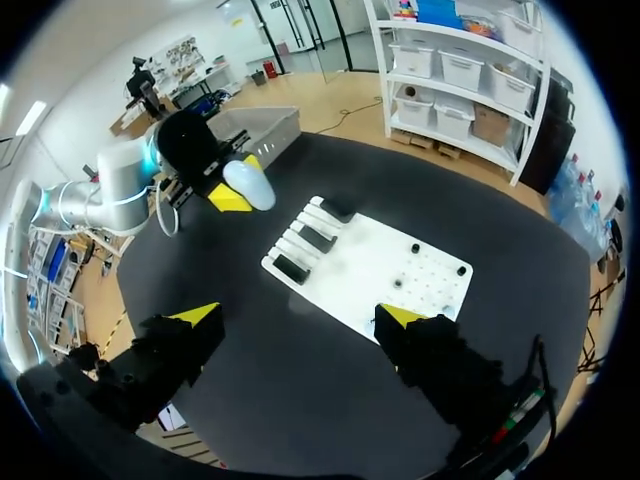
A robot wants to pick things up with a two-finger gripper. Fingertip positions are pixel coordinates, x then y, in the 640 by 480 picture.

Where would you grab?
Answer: [[285, 284], [302, 261]]

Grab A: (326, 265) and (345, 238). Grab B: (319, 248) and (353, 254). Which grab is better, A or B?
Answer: A

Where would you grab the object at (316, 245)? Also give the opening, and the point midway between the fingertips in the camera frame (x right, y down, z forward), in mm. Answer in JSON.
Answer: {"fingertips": [[311, 253], [327, 233]], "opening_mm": 42, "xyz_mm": [18, 15, 322]}

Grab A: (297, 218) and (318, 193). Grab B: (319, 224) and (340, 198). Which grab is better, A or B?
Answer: B

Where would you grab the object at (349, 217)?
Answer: [[324, 226], [346, 201]]

